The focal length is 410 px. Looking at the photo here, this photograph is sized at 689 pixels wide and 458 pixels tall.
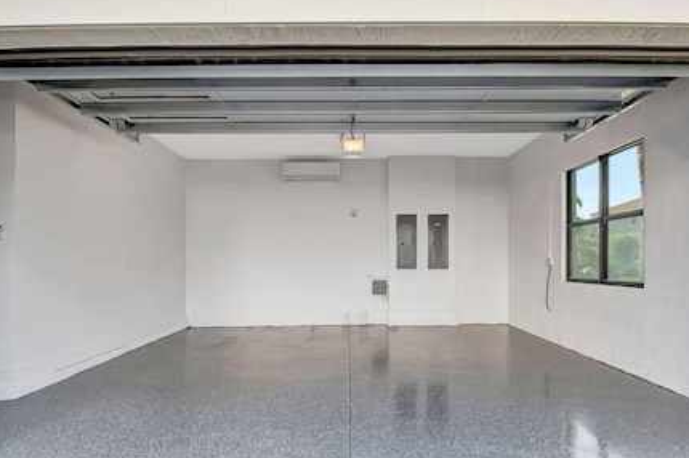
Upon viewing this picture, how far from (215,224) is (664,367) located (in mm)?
6458

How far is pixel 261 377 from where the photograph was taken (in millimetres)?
3998

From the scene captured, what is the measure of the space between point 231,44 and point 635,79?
3051 mm

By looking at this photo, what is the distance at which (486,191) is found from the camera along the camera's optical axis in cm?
724

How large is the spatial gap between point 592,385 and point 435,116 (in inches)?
115

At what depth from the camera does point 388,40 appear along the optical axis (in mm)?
2098

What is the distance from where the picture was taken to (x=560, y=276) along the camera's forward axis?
532cm

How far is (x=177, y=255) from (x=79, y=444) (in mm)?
4540

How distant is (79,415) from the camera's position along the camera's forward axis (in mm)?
2990

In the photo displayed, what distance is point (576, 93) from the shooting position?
3.66 metres

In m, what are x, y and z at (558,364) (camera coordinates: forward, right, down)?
(4.29, 2.34, 1.50)

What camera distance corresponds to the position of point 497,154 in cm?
710

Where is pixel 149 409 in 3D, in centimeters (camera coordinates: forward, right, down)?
(312, -153, 143)

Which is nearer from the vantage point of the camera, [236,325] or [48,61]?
[48,61]

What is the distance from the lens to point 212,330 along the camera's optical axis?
22.1 ft

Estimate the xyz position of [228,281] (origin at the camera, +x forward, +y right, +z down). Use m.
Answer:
(7.18, -2.03, 0.96)

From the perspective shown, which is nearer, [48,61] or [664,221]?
[48,61]

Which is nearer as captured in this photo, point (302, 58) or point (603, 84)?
point (302, 58)

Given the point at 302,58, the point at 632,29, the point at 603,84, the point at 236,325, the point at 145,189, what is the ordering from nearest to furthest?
the point at 632,29, the point at 302,58, the point at 603,84, the point at 145,189, the point at 236,325

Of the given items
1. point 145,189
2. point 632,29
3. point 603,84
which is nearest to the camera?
point 632,29

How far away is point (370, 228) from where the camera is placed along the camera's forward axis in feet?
23.8

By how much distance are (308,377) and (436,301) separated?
143 inches

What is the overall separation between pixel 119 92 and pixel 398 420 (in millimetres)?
3369
